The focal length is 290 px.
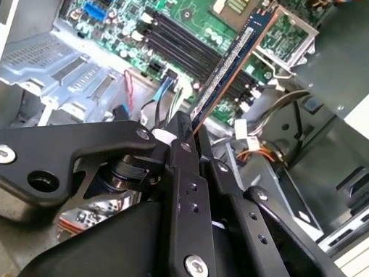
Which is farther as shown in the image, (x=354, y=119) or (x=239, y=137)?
(x=239, y=137)

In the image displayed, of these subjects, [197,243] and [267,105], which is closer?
[197,243]

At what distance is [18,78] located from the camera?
0.699 ft

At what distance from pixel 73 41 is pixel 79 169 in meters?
0.298

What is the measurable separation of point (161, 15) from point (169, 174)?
10.10 inches

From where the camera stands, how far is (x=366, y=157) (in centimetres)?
30.5

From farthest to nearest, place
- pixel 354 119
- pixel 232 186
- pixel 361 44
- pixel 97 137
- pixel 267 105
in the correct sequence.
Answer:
1. pixel 267 105
2. pixel 361 44
3. pixel 354 119
4. pixel 232 186
5. pixel 97 137

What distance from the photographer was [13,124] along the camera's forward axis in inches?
13.59

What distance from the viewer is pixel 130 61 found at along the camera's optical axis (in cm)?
34.0

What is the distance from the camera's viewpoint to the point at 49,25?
0.319 meters

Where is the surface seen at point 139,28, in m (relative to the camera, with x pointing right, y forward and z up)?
(-0.048, 0.311, 0.118)

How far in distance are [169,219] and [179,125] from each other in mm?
77

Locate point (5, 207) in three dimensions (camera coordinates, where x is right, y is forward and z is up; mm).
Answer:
(-40, 62, -16)

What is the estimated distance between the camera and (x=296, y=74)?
0.322 metres

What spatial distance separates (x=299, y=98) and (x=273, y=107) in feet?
0.107

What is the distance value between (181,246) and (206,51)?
293 mm

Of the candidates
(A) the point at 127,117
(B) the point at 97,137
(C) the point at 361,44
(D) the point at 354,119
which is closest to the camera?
(B) the point at 97,137

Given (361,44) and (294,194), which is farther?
(294,194)

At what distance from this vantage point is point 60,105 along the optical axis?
8.44 inches

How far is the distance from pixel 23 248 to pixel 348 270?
2.231ft

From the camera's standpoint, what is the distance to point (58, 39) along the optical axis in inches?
12.87

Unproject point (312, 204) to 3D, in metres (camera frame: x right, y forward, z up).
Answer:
(0.148, 0.332, -0.077)

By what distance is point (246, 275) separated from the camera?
0.075 metres
